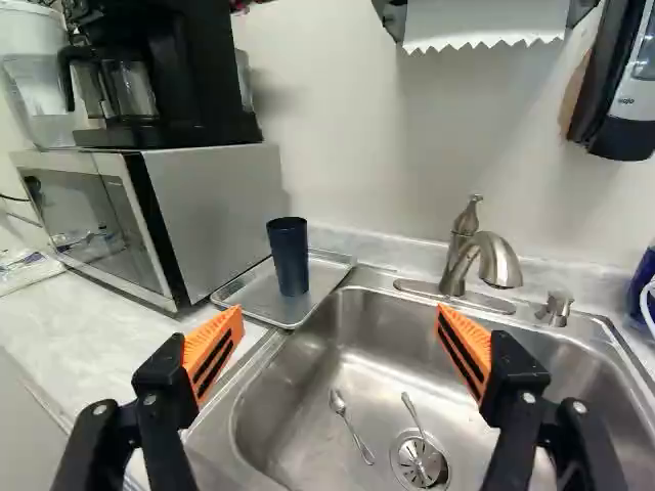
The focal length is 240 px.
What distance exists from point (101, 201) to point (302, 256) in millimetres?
369

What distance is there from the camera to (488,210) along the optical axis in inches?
22.06

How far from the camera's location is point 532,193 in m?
0.514

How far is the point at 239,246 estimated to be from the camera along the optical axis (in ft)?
1.933

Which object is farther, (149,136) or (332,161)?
(332,161)

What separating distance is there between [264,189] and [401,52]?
43.3cm

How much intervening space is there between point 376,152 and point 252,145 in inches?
11.80

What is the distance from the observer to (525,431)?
9.2 centimetres

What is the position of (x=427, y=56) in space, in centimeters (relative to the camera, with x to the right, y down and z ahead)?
(18.6, -42.0, 49.3)

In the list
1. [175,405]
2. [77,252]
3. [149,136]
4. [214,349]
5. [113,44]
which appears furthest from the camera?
[77,252]

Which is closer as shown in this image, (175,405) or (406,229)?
(175,405)

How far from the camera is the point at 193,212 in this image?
1.509 feet

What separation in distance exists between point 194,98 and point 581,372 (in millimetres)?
881

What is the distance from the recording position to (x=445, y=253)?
61.6cm

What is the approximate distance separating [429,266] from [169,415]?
0.629 meters

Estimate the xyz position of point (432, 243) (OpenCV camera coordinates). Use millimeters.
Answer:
(243, -40, 624)

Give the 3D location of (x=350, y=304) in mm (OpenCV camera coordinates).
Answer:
(33, 113, 613)

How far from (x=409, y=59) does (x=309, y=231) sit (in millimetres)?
485

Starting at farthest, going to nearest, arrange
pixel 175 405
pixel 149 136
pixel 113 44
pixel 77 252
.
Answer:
pixel 77 252 > pixel 113 44 > pixel 149 136 > pixel 175 405

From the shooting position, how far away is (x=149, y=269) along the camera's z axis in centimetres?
44.5

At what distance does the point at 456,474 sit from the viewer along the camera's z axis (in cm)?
44.5

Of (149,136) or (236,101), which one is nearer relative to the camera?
(149,136)

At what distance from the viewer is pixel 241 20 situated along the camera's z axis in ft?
1.991
